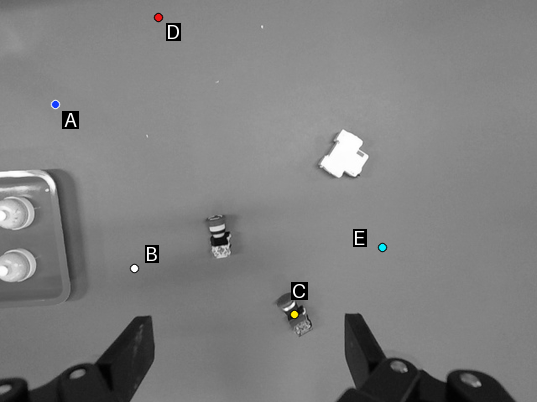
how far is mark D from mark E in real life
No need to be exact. 60 centimeters
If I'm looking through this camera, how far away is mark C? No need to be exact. 62 centimeters
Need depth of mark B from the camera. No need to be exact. 64 centimeters
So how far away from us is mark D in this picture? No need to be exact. 59 centimeters
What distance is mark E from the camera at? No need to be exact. 63 centimeters
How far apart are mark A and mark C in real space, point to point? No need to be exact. 61 centimeters
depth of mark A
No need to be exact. 61 centimeters
